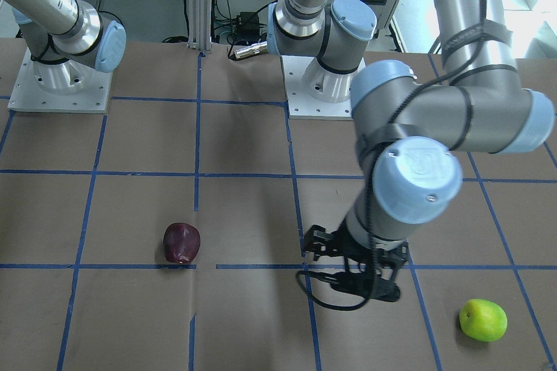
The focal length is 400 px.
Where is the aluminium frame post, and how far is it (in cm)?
(200, 11), 108.9 cm
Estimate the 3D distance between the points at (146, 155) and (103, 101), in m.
0.213
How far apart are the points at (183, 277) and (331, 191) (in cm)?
41.2
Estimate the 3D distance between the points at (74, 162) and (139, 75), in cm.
33.0
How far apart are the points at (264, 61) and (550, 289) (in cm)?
90.8
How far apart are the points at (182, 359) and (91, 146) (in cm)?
56.6
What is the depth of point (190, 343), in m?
0.771
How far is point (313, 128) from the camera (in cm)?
106.2
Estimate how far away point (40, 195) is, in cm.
91.9
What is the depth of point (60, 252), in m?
0.857
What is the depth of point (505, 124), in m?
0.438
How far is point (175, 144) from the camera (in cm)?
101.1
